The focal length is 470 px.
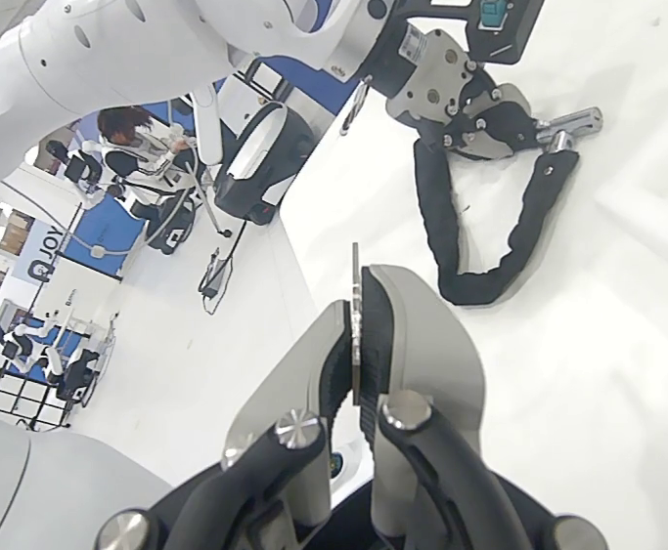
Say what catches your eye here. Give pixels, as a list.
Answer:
- key (356,275)

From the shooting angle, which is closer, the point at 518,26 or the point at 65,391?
the point at 518,26

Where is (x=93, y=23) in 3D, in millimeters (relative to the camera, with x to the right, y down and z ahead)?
(-164, -174, 327)

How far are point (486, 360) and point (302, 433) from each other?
28.2cm

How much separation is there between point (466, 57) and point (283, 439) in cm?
37.1

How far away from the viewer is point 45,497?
0.380 metres

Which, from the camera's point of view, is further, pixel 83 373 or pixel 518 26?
pixel 83 373

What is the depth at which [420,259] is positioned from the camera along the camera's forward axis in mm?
456

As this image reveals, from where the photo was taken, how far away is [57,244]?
4.920 metres

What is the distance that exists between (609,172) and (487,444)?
0.212m

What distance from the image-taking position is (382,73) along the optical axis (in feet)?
1.208

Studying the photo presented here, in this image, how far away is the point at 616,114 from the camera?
0.357m

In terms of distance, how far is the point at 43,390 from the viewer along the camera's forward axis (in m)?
3.994

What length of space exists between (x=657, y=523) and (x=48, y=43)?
0.479 m

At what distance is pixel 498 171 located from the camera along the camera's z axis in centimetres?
42.8

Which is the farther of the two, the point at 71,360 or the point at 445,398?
the point at 71,360

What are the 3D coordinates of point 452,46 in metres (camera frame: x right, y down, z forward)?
(0.094, -0.175, 0.366)

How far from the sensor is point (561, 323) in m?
0.306
